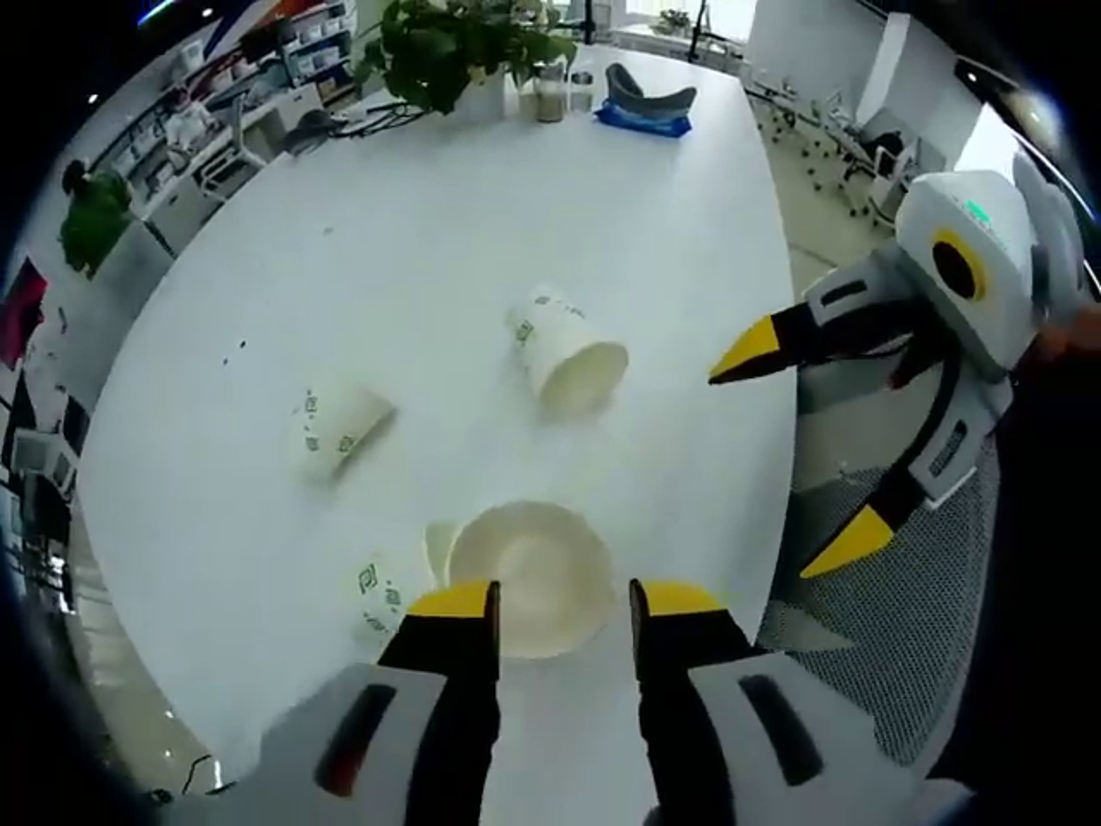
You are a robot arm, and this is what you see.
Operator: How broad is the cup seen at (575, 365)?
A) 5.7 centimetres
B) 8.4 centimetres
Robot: A
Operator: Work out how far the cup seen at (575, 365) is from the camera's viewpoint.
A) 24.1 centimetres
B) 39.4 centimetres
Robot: A
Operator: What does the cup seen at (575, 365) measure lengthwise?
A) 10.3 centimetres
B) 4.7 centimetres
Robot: A
